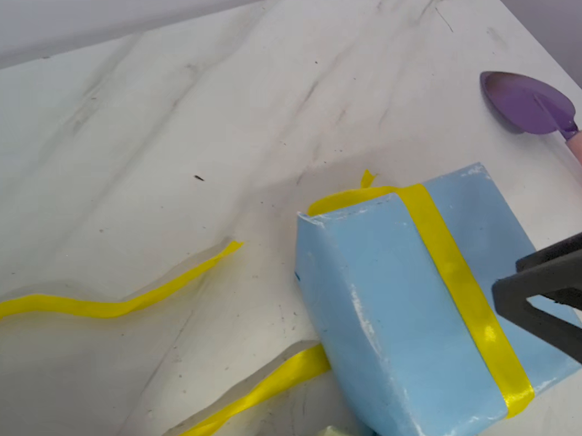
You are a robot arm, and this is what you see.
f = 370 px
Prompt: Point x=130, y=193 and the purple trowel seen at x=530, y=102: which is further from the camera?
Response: The purple trowel seen at x=530, y=102.

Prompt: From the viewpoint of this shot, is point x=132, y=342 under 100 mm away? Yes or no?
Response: No.

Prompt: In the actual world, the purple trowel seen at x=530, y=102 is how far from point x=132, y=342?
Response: Approximately 407 mm.

